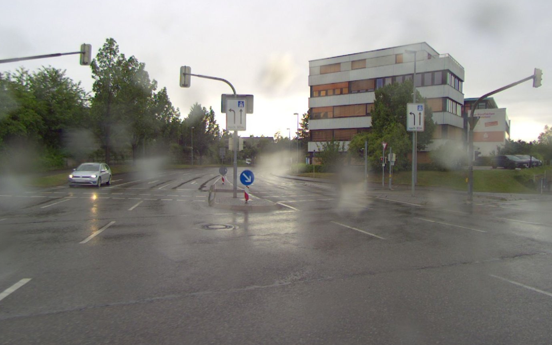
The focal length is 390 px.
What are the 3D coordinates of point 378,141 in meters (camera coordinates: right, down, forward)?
(9.93, -2.96, 39.69)

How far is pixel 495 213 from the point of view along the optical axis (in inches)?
598

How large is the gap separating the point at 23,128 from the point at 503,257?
34.6m

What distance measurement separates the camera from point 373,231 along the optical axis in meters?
9.81

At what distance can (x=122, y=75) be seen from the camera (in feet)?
119

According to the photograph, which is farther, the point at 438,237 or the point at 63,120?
the point at 63,120

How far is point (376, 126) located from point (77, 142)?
32568 millimetres

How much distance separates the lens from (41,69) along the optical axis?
35.4 metres

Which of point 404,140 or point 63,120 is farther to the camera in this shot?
point 404,140

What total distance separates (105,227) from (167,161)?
59904 millimetres

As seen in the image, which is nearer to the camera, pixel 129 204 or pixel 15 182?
pixel 129 204

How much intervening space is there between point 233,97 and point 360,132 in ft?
104

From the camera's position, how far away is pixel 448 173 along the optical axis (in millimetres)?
42650

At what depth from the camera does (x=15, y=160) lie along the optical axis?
27.3m

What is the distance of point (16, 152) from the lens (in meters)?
29.5

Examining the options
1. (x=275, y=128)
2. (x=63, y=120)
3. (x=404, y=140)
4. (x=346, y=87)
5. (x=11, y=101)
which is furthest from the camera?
(x=346, y=87)

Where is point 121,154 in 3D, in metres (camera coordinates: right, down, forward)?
(-21.62, -2.39, 53.11)

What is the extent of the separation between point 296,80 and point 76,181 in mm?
13816

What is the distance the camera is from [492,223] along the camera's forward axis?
1199 cm

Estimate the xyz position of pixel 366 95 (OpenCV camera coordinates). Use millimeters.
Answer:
(12224, -10098, 55010)

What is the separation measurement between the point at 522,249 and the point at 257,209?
28.8 ft

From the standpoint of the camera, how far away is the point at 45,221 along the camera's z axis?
9.13 m

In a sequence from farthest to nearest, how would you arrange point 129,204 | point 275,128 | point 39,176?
point 39,176 > point 275,128 > point 129,204
